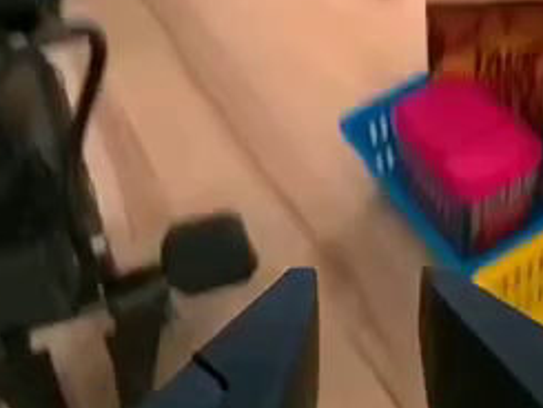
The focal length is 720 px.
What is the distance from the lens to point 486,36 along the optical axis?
0.339 metres

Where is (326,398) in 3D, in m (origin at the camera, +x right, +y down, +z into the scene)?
(0.028, 0.096, 0.361)

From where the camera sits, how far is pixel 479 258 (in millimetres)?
357

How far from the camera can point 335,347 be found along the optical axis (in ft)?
1.230

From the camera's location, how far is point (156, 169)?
46.3 centimetres

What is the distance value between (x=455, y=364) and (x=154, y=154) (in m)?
0.400

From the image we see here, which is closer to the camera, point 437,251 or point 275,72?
point 437,251

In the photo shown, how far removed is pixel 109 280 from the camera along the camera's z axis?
348mm

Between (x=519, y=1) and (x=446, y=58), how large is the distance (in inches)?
1.81

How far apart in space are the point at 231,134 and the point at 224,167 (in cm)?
2.6

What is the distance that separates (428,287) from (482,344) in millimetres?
21

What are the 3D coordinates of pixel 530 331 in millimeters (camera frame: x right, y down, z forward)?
(30, 14, 81)

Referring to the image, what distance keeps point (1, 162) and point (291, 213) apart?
0.609 ft

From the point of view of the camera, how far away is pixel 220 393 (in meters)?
0.068

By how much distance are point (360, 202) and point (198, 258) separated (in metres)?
0.126

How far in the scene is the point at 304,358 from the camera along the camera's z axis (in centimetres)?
7.9

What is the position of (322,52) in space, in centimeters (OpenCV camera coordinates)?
(3.5, -10.4, 49.2)

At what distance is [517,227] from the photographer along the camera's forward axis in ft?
1.165

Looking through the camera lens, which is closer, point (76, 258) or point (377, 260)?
point (76, 258)

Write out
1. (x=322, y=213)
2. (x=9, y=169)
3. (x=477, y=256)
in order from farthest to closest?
1. (x=322, y=213)
2. (x=477, y=256)
3. (x=9, y=169)

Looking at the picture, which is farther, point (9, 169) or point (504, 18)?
point (504, 18)

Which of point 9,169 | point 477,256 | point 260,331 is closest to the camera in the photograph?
point 260,331

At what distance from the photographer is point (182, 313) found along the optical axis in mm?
403
